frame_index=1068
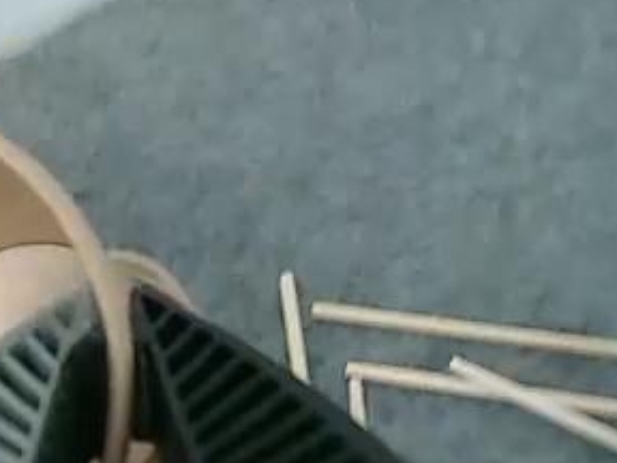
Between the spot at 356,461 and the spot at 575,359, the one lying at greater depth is the spot at 575,359.
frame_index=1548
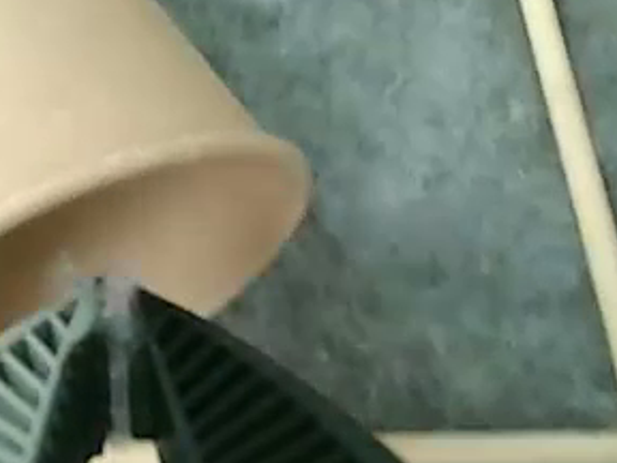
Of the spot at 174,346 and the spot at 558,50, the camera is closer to the spot at 174,346.
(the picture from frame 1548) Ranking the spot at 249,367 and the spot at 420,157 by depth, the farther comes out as the spot at 420,157.
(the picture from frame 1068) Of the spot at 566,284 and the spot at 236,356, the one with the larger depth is the spot at 566,284.
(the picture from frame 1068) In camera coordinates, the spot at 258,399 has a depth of 106 mm.
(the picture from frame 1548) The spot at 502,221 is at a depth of 180 mm.
